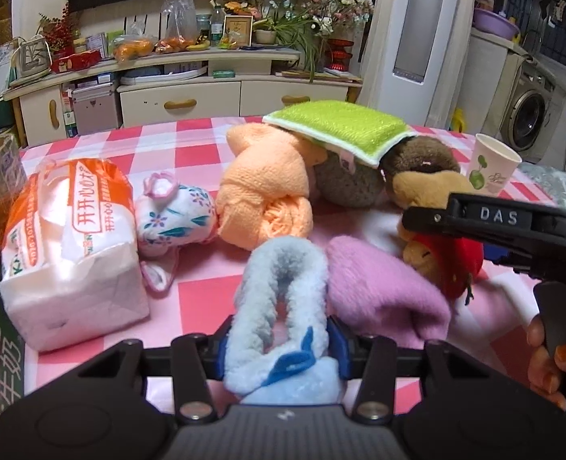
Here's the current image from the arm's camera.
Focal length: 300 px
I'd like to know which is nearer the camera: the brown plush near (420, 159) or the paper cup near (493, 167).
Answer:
The brown plush.
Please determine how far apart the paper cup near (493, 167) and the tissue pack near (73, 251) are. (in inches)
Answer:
15.8 in.
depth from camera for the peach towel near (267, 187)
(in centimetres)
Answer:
18.9 cm.
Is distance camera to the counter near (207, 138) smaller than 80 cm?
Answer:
Yes.
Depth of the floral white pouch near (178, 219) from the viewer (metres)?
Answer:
0.172 m.
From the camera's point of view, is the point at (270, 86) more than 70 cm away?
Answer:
Yes.
